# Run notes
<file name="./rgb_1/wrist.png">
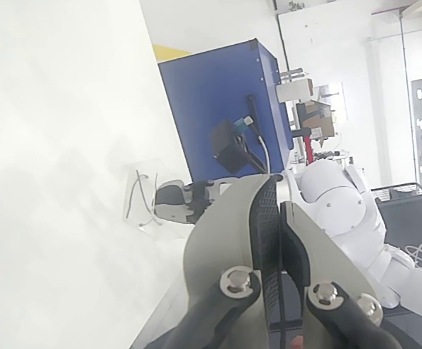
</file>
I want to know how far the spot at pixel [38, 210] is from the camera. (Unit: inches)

13.9 inches

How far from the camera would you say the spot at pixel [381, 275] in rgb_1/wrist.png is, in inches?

20.3 inches

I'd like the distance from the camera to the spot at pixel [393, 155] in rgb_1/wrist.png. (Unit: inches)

243.5 inches

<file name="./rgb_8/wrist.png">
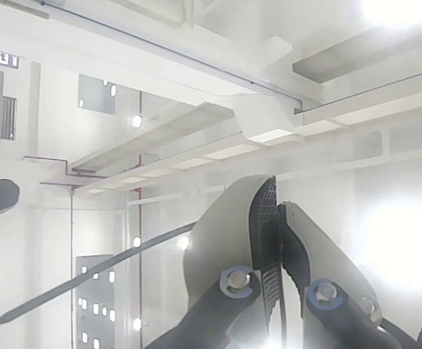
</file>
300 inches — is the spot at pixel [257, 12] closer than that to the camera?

Yes

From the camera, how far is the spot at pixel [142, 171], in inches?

253.3 inches

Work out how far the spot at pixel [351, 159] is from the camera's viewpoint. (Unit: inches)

201.4 inches

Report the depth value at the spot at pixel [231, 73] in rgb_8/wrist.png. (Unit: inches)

206.9 inches

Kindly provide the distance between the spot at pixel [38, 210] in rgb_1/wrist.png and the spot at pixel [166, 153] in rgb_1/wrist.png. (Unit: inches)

12.2 inches

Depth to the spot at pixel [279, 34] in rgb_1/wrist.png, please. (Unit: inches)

264.9 inches

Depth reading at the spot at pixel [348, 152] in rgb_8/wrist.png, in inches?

203.4 inches

